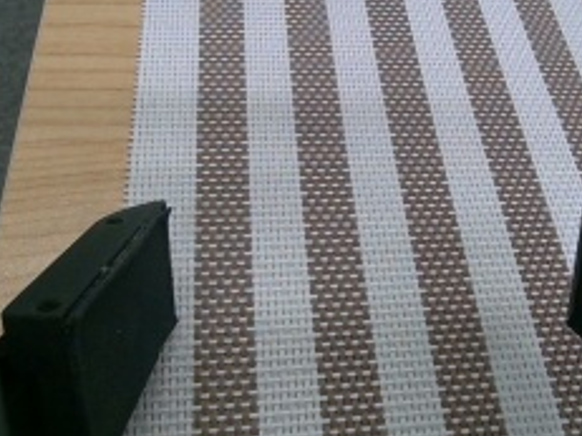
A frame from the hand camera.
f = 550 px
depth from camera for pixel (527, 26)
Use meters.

It's roughly 0.151 meters from the lens.

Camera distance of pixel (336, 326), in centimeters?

The depth is 10.7 centimeters.

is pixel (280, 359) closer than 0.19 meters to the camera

yes

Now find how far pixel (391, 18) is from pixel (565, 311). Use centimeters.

Just about 8.9 centimeters.

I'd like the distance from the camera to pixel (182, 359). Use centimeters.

The camera is 10.3 centimeters from pixel (182, 359).

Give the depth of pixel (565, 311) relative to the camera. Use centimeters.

11.1 centimeters or so.

